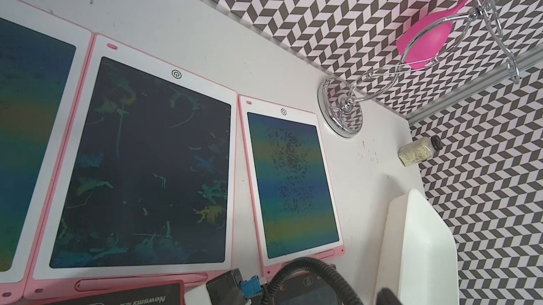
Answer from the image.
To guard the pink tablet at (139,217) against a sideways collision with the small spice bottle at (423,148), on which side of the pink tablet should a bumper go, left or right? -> right
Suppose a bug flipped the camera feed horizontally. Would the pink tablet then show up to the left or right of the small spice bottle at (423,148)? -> right
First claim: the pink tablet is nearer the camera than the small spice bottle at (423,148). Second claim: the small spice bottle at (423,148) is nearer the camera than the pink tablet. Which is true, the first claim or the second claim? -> the first claim
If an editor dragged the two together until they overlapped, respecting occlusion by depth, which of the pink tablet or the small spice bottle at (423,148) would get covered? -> the small spice bottle
